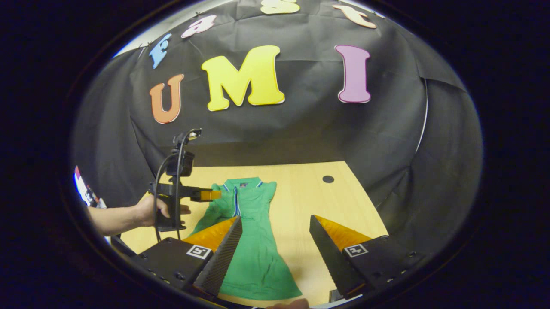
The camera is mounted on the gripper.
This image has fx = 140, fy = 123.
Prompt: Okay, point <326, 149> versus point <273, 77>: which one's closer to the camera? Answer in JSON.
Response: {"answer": "point <273, 77>"}

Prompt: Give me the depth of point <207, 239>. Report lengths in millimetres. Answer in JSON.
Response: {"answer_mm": 85}

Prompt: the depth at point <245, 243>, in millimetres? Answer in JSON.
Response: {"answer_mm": 328}

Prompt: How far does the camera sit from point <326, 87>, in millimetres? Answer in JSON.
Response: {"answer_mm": 443}

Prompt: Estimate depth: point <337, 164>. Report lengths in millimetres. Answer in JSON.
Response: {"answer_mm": 681}

